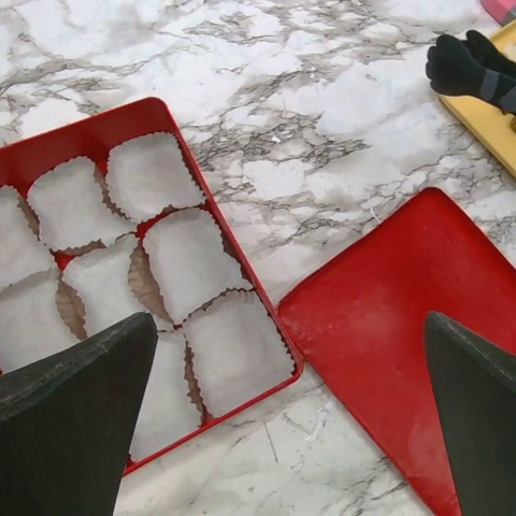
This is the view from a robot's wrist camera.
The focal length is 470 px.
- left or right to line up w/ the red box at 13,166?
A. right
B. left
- B
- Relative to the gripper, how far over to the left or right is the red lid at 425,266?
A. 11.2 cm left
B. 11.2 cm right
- B
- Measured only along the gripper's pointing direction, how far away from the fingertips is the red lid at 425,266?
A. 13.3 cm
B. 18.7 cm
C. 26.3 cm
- B
